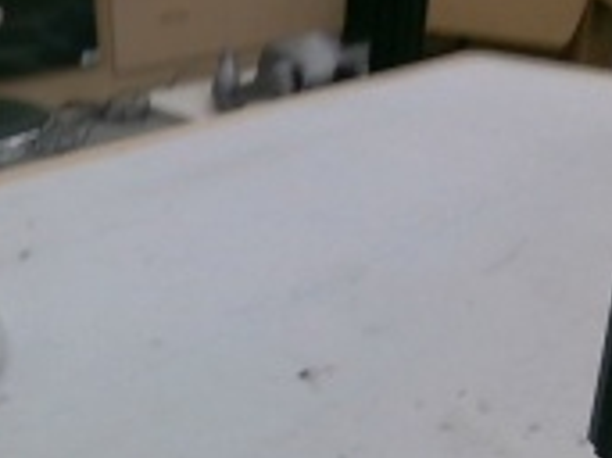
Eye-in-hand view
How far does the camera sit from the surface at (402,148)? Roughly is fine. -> ~50 centimetres
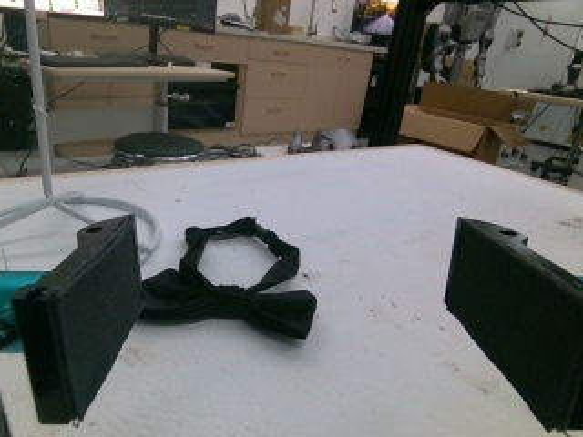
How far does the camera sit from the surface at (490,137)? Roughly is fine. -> ~201 centimetres
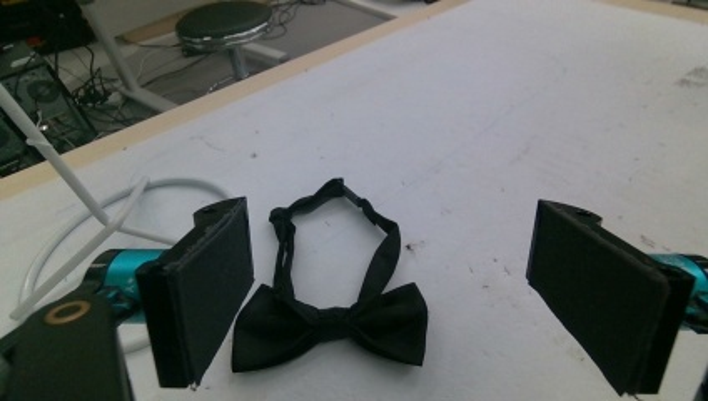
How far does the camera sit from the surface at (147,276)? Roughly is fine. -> ~6 centimetres
